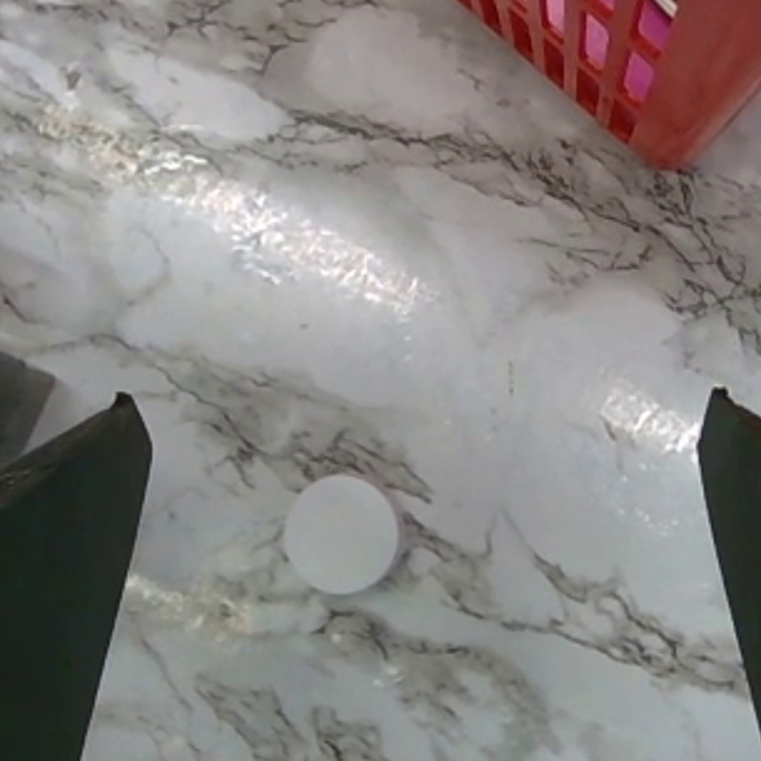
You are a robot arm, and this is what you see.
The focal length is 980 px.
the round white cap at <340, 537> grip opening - 3.9 centimeters.
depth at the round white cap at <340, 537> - 32.3 centimeters.
